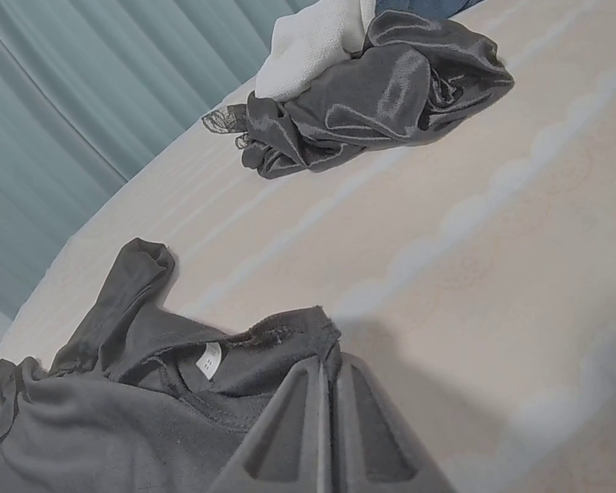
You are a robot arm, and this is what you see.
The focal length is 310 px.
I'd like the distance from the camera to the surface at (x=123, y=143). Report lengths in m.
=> Looks like 1.41 m.
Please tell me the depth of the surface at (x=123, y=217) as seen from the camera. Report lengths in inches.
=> About 25 in from the camera.
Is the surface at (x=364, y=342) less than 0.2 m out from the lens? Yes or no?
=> Yes
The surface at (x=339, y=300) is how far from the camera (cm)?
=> Maybe 14 cm.
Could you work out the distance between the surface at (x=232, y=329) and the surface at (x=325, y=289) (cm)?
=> 6 cm or so.
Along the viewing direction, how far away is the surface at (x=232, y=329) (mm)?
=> 168 mm or so.
